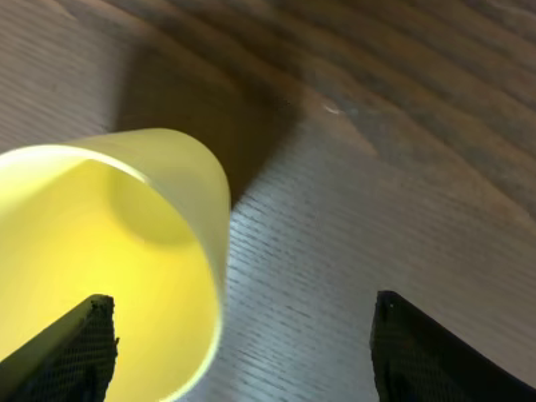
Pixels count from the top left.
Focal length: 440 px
Camera view: the yellow cup left or right of the gripper?
a: left
b: right
-> a
Let me know the depth of the yellow cup.
a: 0.17 metres
b: 0.33 metres
-> a
